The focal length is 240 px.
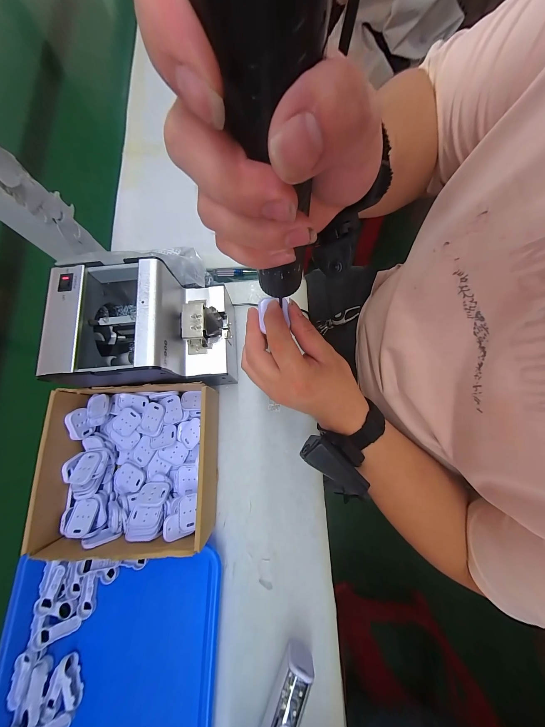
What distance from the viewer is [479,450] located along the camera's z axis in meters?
0.211

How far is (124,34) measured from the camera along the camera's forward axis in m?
1.089

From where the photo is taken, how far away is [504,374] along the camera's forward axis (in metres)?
0.184

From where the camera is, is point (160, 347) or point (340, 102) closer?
point (340, 102)

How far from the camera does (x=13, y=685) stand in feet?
0.904

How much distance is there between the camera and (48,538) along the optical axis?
0.922 ft

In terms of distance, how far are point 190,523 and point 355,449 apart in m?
0.217

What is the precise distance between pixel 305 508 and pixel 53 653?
35.0cm

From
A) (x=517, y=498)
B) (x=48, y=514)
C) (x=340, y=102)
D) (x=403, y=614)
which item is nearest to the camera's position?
(x=340, y=102)

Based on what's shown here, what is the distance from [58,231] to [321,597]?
1.816ft

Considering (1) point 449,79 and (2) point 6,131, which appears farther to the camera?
(2) point 6,131

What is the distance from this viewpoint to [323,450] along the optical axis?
0.769 feet

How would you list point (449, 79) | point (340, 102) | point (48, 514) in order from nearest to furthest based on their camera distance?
1. point (340, 102)
2. point (449, 79)
3. point (48, 514)

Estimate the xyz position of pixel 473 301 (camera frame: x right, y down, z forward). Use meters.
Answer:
(0.173, -0.053, 0.207)

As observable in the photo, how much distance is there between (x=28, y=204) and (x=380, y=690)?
102.7 centimetres

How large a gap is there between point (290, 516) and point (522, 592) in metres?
0.220

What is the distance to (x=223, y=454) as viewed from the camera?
13.54 inches

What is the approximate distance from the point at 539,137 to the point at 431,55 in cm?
16.5

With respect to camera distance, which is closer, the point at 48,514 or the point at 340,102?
the point at 340,102

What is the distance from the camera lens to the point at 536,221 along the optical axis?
0.157m

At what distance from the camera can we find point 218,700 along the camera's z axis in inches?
10.88

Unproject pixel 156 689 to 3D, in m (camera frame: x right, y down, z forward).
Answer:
(-0.153, 0.429, 0.317)

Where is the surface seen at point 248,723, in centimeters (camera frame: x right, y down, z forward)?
(-2.7, 41.3, 27.6)
